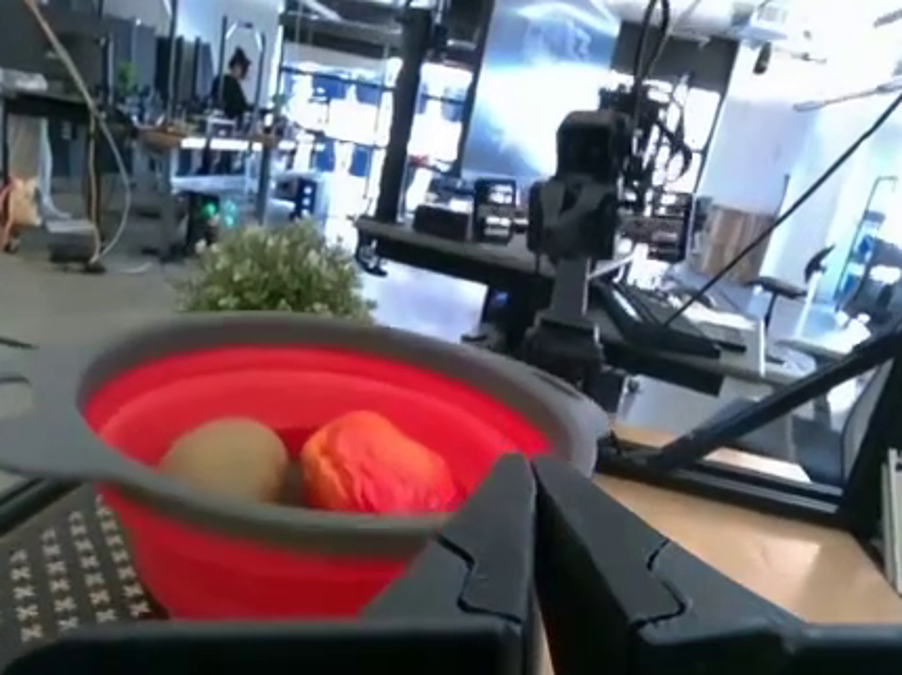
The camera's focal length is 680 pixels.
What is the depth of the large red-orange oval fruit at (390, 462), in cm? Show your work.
Physical size ≈ 5.9 cm
Opposite edges: (303, 462), (445, 462)
Apparent size = 445 - 303 = 142 px
Depth = focal length · physical size / apparent size = 680 · 5.9 / 142 = 28.3 cm
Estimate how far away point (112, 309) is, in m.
3.723
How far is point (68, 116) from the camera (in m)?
4.053
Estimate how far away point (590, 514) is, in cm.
8.2
